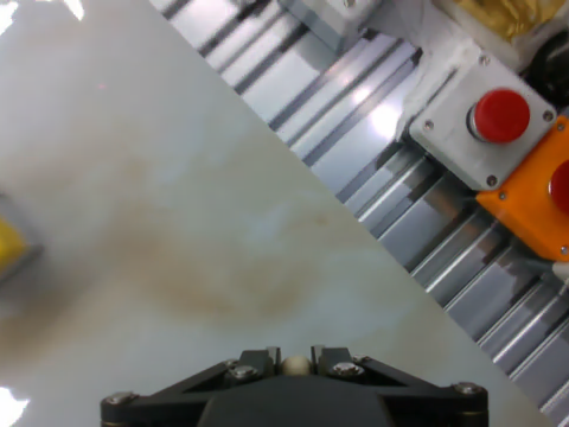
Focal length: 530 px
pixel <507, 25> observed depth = 38.7 centimeters
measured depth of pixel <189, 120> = 41.9 centimeters
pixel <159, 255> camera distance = 42.0 centimeters
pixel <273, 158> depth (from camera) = 42.1 centimeters
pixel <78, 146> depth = 41.8 centimeters
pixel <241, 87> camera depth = 42.2 centimeters
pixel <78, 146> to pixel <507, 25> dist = 33.4 centimeters
